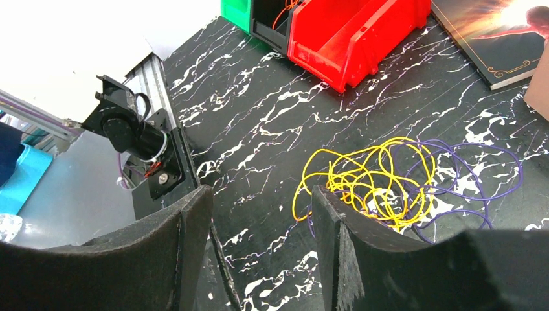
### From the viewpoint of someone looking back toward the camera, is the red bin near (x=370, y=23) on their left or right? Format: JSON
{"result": "left"}

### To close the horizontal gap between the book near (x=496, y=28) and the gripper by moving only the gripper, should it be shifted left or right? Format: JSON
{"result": "right"}

